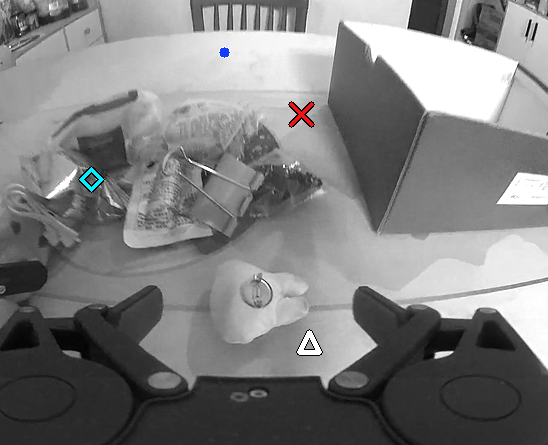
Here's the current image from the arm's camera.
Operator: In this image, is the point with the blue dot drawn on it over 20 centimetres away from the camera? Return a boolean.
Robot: True
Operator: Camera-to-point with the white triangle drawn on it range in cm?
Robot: That's 18.2 centimetres.
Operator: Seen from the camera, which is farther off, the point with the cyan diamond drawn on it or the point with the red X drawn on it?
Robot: Farther: the point with the red X drawn on it
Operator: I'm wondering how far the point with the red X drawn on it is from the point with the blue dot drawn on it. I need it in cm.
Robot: It's about 23.4 centimetres.
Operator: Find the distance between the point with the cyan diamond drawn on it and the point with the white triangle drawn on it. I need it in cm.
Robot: That's roughly 20.3 centimetres.
